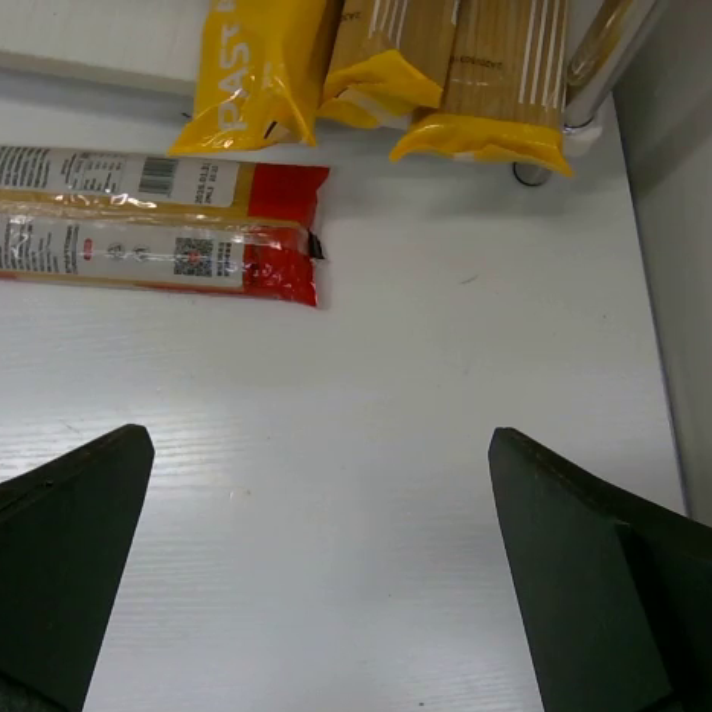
Held up at the same distance, which would hide a smaller area of the wall behind it, the bar code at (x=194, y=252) or the red-ended pack at (x=86, y=217)?
1. the red-ended pack
2. the bar code
2.

If the red-ended pack at (x=86, y=217) tows the bar code behind it, which way is the pair heading in the image, left or right?
1. left
2. right
1.

Suppose the picture is mirrored top-to-bottom. Is the red-ended pack at (x=86, y=217) then to the right or left of the yellow pack at (x=264, y=60)?
1. right
2. left
2.

Scanned at equal distance, which of the red-ended pack at (x=86, y=217) or the bar code would fill more pixels of a time-of-flight sensor's image?
1. the red-ended pack
2. the bar code
1.

